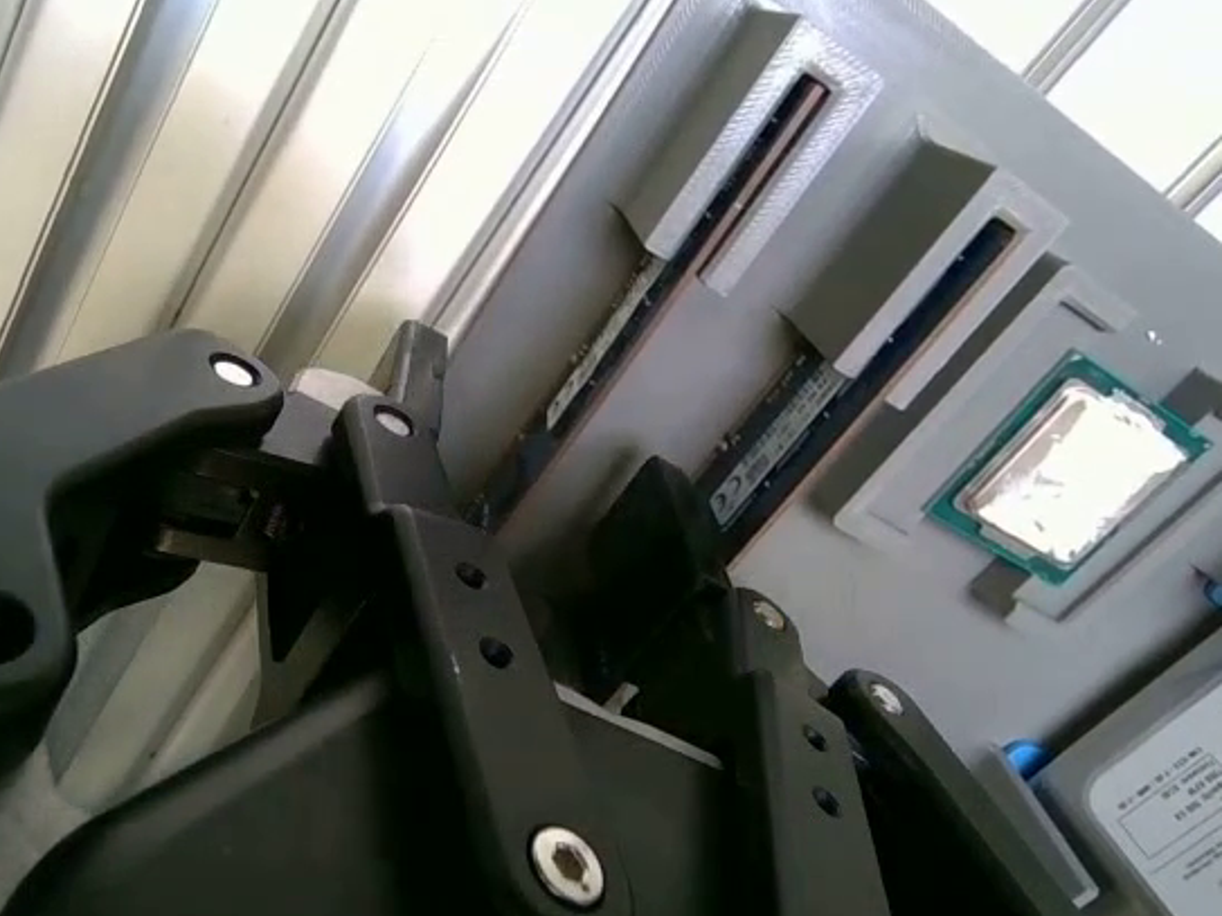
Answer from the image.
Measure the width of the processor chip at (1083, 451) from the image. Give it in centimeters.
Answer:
Around 3.6 cm, I'd say.
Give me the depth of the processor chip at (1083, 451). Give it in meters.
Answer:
Maybe 0.156 m.
